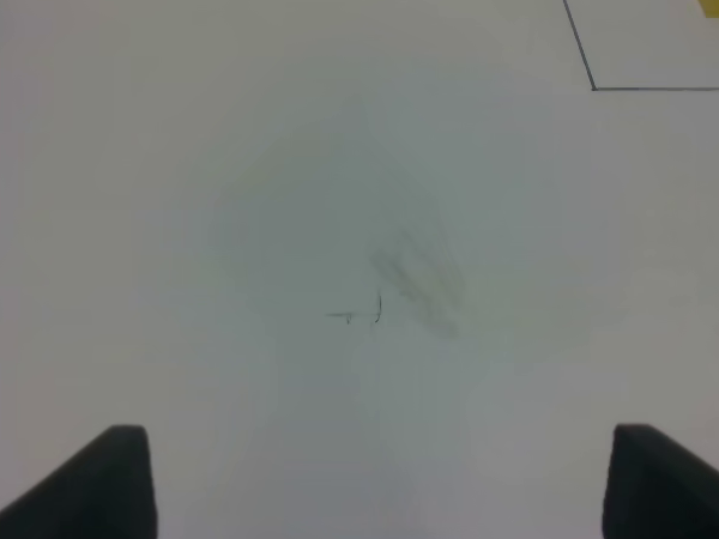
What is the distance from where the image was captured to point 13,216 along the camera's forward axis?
0.43 metres

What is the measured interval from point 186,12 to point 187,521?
0.37 metres

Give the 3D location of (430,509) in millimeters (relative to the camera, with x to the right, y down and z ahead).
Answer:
(33, 113, 345)

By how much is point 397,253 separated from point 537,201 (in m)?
0.10

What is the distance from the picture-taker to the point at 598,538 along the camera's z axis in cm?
33.9

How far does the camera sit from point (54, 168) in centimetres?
45.5

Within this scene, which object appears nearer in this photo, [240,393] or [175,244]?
[240,393]

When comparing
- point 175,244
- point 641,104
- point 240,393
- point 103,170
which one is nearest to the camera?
point 240,393

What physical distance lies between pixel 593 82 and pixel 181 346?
12.96 inches

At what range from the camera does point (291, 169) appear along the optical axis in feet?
1.50

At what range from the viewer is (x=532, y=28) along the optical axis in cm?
53.6

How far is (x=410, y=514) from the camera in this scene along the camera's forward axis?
344mm

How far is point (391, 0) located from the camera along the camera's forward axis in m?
0.55

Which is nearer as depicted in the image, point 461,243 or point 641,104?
point 461,243

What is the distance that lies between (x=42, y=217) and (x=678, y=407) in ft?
1.21

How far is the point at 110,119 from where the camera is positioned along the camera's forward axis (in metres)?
0.48

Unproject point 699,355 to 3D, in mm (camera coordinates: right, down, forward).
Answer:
(181, 46, 392)

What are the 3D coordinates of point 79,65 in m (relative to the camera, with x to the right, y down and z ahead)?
(-0.193, -0.141, 0.506)

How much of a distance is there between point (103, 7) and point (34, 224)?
0.654ft

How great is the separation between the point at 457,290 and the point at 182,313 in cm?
15.3

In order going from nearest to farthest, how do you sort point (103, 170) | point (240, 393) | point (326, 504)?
1. point (326, 504)
2. point (240, 393)
3. point (103, 170)

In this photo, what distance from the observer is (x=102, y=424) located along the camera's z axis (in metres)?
0.36
